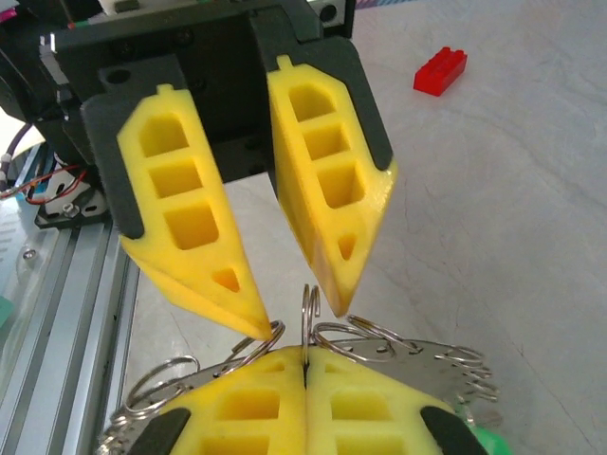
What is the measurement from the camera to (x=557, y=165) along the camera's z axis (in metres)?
0.324

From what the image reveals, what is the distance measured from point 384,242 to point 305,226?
0.201 metres

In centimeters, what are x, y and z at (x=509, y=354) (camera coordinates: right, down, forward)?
(13.1, 7.8, 23.0)

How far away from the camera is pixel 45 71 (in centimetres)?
28.4

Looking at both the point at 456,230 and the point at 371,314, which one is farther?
the point at 456,230

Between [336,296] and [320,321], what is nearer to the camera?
[336,296]

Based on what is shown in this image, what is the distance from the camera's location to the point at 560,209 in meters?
0.294

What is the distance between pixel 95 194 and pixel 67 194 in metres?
0.025

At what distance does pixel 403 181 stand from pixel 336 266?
10.29 inches

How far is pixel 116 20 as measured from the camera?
0.101 metres

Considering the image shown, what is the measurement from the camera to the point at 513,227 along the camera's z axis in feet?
0.944

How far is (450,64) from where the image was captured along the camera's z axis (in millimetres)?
404

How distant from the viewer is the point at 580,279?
256mm

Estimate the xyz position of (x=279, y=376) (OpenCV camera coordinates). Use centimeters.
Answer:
(-0.4, 3.0, 7.5)

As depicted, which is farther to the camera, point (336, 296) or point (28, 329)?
point (28, 329)

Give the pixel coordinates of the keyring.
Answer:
[379, 334]

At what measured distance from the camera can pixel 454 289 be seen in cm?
26.1

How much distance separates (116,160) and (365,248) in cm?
6.3
